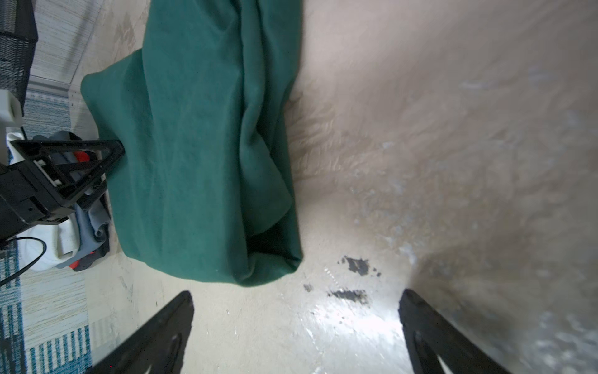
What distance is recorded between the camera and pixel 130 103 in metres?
0.210

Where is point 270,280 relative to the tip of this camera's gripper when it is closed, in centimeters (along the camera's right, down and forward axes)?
(-1.5, 0.6, 3.8)

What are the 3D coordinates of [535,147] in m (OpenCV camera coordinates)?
(0.088, -0.013, 0.077)

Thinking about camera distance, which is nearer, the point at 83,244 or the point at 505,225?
the point at 505,225

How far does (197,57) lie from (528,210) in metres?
0.194

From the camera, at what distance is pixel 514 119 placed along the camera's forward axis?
0.261 ft

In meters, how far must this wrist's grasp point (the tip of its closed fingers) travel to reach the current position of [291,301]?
0.058

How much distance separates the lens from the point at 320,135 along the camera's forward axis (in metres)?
0.127

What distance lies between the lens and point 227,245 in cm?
11.7

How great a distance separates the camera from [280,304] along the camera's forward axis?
15.3cm

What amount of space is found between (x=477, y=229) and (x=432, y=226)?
0.051 feet

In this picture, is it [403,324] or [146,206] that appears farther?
[146,206]

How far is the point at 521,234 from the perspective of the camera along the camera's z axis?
0.262 ft

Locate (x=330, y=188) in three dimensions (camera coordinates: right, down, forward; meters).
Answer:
(0.021, 0.002, 0.125)

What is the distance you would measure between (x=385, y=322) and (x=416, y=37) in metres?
0.132

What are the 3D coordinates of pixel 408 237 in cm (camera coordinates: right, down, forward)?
(5.5, 2.4, 10.2)

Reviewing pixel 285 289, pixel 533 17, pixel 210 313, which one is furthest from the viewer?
pixel 210 313

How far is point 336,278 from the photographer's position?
125mm

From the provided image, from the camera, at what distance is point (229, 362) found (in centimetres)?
19.1

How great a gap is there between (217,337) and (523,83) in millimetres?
265

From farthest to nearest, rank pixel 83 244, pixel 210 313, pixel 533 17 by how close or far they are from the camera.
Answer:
pixel 83 244
pixel 210 313
pixel 533 17

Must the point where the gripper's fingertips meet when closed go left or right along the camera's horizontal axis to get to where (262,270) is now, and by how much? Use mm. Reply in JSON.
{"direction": "left", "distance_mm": 19}

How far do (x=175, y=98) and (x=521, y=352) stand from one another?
0.238m

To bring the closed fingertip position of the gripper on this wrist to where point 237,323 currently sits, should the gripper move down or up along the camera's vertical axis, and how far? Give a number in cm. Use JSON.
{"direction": "down", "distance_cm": 6.2}

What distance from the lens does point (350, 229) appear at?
11.9 centimetres

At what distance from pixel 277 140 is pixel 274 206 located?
1.61 inches
